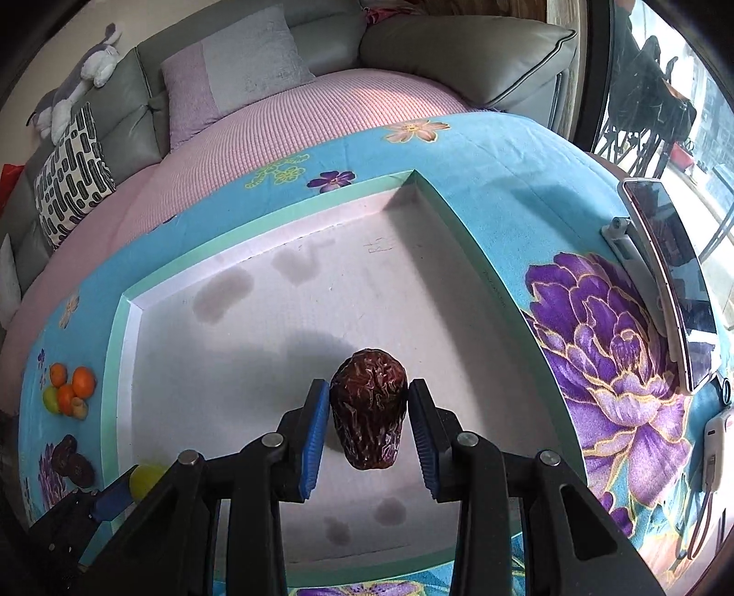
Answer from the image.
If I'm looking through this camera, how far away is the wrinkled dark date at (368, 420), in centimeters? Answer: about 11.1 cm
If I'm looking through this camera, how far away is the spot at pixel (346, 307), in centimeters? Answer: about 17.9 cm
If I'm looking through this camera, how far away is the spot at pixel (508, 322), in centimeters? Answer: about 13.6 cm
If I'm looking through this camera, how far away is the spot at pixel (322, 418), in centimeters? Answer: about 10.1 cm
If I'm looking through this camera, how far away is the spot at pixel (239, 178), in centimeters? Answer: about 30.5 cm
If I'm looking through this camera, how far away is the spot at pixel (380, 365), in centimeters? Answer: about 12.3 cm
